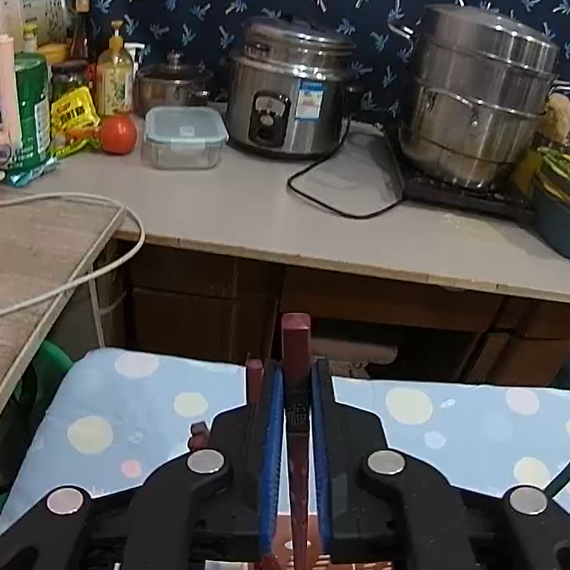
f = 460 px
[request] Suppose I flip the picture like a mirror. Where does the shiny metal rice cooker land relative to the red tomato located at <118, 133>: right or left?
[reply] left
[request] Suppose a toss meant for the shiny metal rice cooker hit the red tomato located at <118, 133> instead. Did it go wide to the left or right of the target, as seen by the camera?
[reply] left
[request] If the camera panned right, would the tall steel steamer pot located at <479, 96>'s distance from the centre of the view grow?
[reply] no
